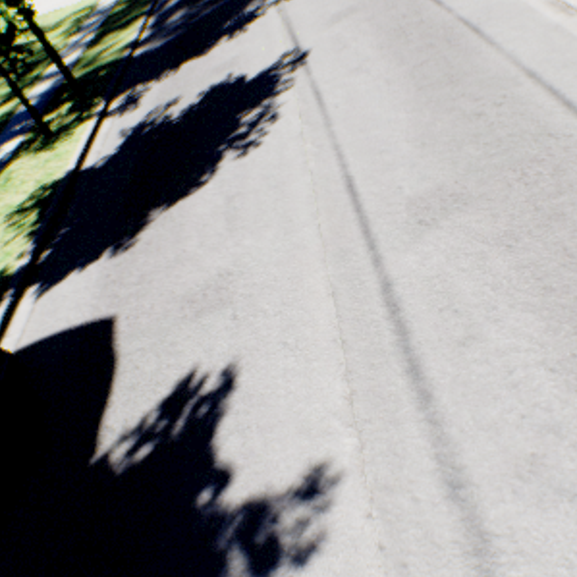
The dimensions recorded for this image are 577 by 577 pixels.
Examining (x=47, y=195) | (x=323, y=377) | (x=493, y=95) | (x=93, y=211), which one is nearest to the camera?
(x=323, y=377)

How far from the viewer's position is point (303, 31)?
13032 millimetres

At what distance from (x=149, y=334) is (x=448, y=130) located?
4.30 m

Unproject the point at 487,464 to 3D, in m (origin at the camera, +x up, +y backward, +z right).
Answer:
(-1.18, -4.02, 1.35)

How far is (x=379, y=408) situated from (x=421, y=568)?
1.32 metres

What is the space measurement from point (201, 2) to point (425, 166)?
1515cm

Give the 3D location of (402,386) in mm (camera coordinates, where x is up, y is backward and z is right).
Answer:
(-781, -4844, 931)

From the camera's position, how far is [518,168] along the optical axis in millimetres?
6274

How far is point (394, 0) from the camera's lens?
1214cm

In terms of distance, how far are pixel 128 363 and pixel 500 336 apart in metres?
3.92

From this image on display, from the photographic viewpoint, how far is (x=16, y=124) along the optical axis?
16.6m

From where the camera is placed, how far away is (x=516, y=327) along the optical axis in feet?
15.6

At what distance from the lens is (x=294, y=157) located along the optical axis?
875cm

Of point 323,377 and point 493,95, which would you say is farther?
point 493,95

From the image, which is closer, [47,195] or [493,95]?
[493,95]

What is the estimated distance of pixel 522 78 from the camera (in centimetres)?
768

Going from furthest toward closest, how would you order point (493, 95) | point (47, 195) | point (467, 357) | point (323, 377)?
point (47, 195)
point (493, 95)
point (323, 377)
point (467, 357)

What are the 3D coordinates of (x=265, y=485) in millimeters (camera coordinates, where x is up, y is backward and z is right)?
(-1488, -4767, -141)

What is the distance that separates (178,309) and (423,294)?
9.57ft

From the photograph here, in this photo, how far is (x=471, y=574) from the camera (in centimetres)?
356

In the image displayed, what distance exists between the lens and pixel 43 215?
428 inches

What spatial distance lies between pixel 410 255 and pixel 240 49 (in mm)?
9678

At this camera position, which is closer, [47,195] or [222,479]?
[222,479]
